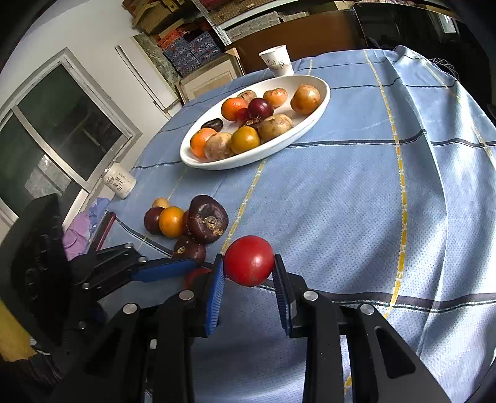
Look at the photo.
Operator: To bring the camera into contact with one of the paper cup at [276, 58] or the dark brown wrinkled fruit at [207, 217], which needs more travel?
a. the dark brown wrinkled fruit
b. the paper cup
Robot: b. the paper cup
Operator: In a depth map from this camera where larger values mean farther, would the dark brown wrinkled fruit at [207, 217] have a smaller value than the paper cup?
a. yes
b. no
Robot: a. yes
